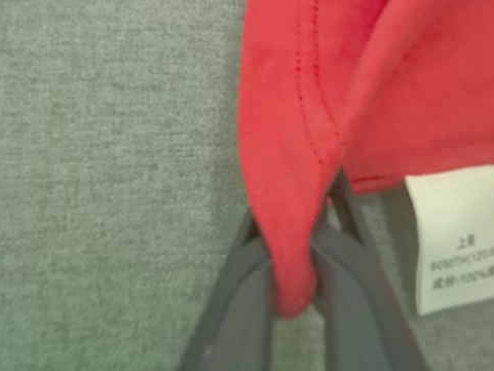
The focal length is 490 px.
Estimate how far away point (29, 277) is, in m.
0.10
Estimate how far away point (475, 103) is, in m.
0.14
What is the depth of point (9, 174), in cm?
11.0
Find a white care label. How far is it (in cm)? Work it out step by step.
Position in the image: (461, 235)
Edges: (455, 171), (468, 303)
Apparent size = √((468 − 455)² + (303 − 171)²) = 133 px
Actual size ≈ 3.3 cm
Distance from the camera = focal length × actual size ÷ apparent size = 490 × 3.3 ÷ 133 = 12.2 cm
